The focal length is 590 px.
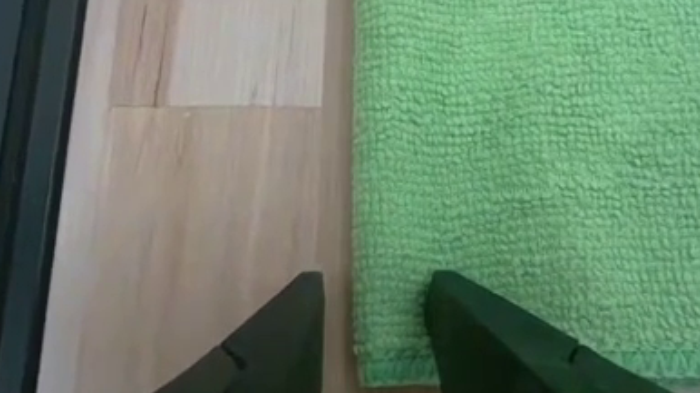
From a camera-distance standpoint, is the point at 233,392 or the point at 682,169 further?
the point at 682,169

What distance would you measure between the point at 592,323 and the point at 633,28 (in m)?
0.059

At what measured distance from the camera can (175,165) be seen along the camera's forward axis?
11.8 cm

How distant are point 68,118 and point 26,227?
2.4 cm

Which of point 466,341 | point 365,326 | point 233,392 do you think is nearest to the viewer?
point 233,392

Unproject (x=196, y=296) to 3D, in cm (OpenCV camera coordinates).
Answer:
(-3.0, 1.9, 11.3)

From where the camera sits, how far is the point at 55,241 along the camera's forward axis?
118mm

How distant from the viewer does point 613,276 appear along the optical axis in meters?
0.108

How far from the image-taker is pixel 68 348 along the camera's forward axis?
0.368ft

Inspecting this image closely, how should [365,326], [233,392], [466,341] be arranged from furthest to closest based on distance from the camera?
[365,326]
[466,341]
[233,392]

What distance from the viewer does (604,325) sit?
0.106 meters

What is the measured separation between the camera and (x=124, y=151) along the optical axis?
0.391 feet

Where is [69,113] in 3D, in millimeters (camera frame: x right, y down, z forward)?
(-60, -18, 123)

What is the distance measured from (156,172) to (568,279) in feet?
0.267

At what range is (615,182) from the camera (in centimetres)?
11.1

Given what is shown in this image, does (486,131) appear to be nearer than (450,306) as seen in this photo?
No

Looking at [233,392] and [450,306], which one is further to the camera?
[450,306]

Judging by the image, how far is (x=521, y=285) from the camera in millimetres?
108

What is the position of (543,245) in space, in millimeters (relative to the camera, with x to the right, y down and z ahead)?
(35, 9, 109)

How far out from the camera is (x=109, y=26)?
0.125 metres

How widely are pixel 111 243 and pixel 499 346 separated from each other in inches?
3.08

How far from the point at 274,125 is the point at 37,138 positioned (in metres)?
0.050

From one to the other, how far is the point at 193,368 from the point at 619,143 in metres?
0.087
